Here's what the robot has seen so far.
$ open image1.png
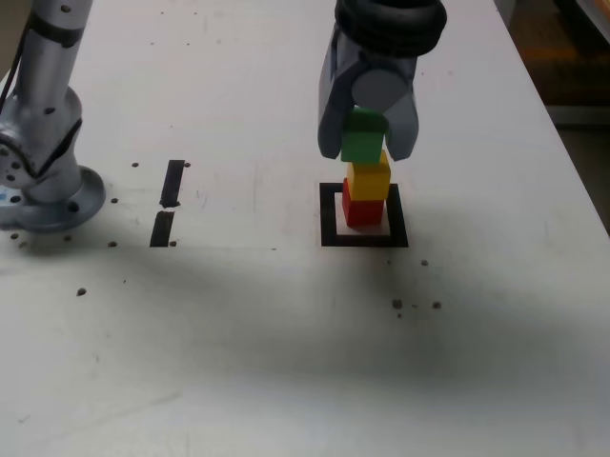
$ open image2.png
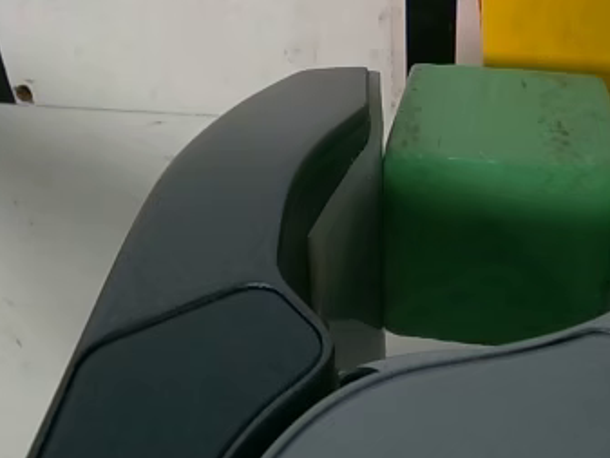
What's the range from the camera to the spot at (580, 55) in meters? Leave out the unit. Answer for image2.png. 0.156
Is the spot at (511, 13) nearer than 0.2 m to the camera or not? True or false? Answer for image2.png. true
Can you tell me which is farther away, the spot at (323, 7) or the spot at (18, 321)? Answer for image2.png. spot at (18, 321)
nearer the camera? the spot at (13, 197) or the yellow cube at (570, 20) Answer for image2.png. yellow cube at (570, 20)
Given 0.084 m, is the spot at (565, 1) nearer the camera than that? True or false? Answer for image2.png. false
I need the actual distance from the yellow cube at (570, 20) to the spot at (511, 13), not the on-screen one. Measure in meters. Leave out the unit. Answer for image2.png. 0.014
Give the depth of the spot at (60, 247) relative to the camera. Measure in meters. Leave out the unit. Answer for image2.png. 0.347
